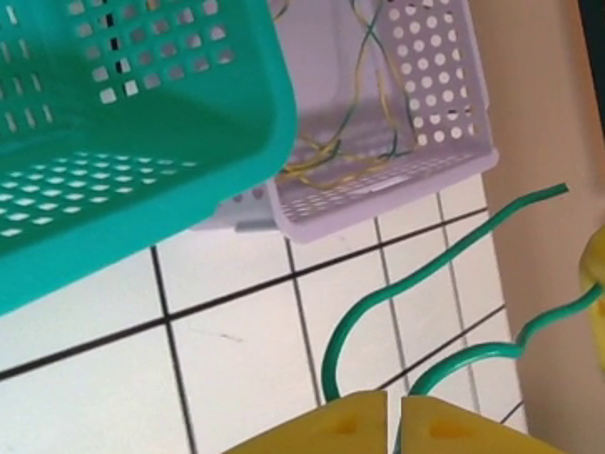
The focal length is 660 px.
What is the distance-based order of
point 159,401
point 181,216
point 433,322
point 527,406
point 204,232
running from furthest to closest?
1. point 527,406
2. point 433,322
3. point 204,232
4. point 159,401
5. point 181,216

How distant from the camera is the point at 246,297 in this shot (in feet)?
1.312

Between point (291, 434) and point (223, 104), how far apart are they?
226 mm

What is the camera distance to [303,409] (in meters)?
0.427

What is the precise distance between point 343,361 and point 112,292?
0.596 feet

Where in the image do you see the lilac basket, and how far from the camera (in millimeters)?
[421,142], 517 millimeters

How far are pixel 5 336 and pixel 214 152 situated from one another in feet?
0.393

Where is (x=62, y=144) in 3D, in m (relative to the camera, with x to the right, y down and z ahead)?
(-0.109, -0.038, 0.316)

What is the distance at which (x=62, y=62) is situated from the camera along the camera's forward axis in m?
0.320

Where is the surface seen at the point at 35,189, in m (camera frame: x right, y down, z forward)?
(-0.098, -0.014, 0.258)

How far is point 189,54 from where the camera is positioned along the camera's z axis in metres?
0.293

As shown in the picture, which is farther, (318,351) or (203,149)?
(318,351)

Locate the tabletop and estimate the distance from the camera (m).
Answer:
[54,451], 0.309 m

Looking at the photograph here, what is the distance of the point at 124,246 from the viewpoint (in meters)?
0.222

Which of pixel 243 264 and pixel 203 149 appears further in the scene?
pixel 243 264

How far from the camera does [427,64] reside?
504mm

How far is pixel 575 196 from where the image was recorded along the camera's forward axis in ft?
2.122

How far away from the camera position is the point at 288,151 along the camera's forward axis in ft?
0.930

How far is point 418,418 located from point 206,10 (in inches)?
9.47
